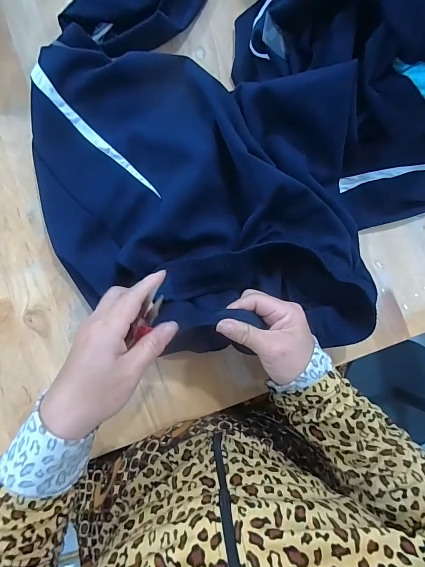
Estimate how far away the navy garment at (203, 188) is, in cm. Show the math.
Edges: (64, 32), (359, 342)
Actual span: about 47.3 cm
Span in the image = sqrt((359 - 64)^2 + (342 - 32)^2) = 428 px
Focal length: about 330 px
Distance from the camera = focal length * actual span / span in the image = 330 * 47.3 / 428 = 36.5 cm
